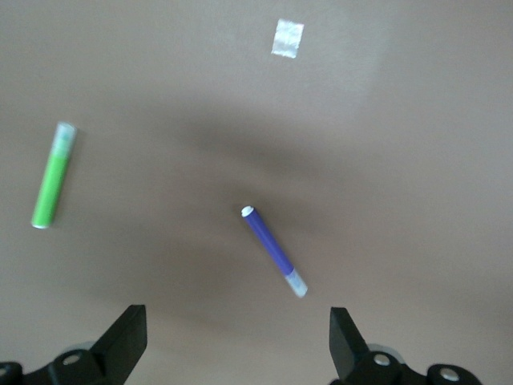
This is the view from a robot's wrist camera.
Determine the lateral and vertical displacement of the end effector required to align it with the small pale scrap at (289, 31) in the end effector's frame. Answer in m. The alignment correction needed for the small pale scrap at (289, 31) in the end effector's frame is 0.039 m right and 0.205 m up.
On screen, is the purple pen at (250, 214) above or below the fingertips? In the photo, the purple pen at (250, 214) is above the fingertips.
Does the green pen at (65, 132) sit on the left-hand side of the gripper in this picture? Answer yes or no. Yes
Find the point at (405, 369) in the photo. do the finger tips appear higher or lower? The finger tips are higher in the photo.
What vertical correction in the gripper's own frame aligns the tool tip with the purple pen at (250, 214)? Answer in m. The up/down offset of the purple pen at (250, 214) from the tool axis, in the gripper's own frame, is 0.025 m up.
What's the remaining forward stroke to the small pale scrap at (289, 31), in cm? Looks like 14.6 cm.
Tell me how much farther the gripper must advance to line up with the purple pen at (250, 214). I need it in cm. 19.0 cm along the approach axis.
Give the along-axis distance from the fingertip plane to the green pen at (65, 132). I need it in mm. 174 mm along the approach axis.
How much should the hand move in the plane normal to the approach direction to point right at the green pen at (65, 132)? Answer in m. To line the gripper up with the green pen at (65, 132) in its own frame, it should move 0.196 m left and 0.115 m up.
